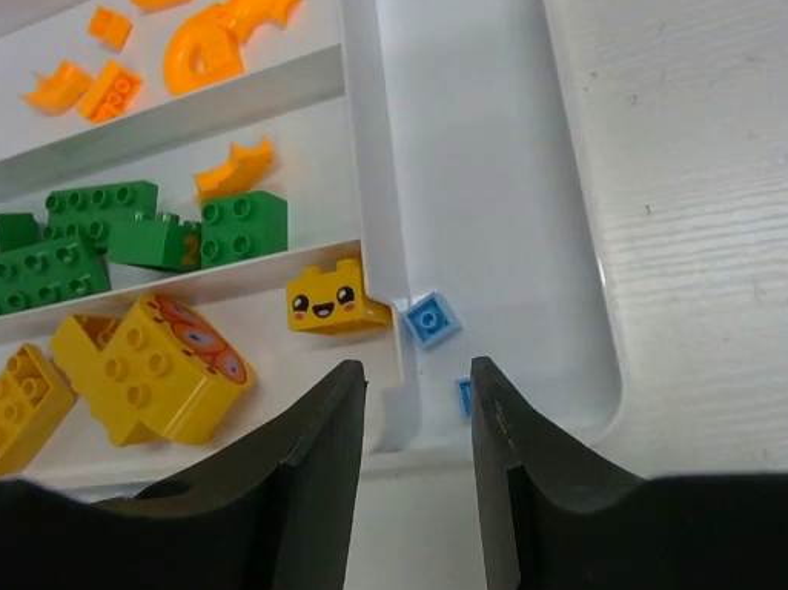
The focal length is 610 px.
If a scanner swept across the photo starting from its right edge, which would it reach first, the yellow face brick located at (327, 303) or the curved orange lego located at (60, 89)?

The yellow face brick.

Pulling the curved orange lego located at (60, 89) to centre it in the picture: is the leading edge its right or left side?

Right.

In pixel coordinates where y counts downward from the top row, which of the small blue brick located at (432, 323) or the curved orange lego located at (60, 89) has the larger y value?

The small blue brick.

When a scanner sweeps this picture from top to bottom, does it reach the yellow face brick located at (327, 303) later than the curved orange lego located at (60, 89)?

Yes.

